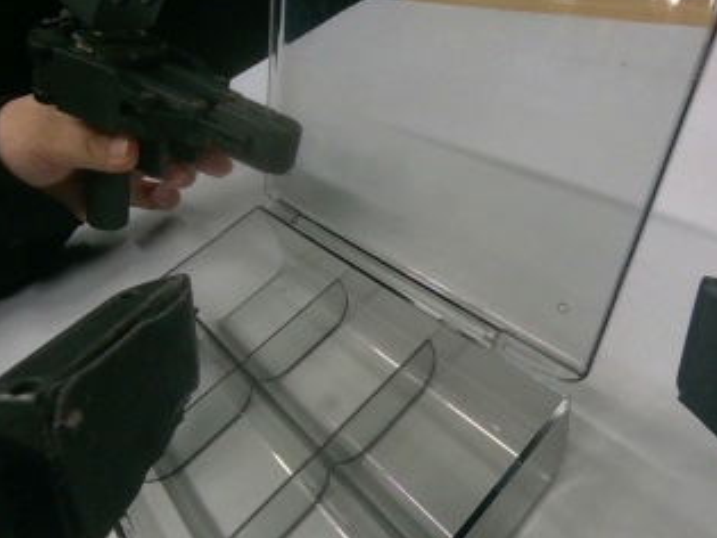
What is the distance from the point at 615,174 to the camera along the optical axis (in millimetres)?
140

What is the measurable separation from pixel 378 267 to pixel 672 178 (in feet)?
0.55

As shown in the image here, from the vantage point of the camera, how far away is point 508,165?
16.4 centimetres

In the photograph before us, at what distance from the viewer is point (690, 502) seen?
0.15 metres

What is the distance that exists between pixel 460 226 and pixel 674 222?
0.408 ft

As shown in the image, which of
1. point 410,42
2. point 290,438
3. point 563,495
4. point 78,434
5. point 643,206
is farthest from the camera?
point 290,438

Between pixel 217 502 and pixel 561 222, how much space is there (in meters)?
0.17

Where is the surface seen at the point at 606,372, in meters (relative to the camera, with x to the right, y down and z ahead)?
(0.098, 0.041, 0.189)

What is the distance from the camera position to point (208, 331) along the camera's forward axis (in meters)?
0.27

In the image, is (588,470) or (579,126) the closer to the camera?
(579,126)

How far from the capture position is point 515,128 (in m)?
0.16

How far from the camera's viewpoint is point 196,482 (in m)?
0.21

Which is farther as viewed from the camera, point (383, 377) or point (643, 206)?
point (383, 377)

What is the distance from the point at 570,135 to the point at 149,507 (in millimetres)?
216

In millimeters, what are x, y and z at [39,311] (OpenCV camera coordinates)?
(-210, 28, 337)

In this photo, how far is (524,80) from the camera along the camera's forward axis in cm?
15.7

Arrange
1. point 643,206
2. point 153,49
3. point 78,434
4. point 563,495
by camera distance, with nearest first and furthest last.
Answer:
point 78,434, point 643,206, point 563,495, point 153,49

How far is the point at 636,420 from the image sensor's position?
0.17 m

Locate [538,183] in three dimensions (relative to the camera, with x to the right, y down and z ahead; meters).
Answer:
(0.059, -0.028, 0.157)

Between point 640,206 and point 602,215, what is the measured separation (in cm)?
1.1

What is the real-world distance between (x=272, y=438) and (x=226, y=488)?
0.03 metres

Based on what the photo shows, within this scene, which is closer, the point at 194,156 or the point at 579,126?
the point at 579,126

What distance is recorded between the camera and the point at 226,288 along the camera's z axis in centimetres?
29.2
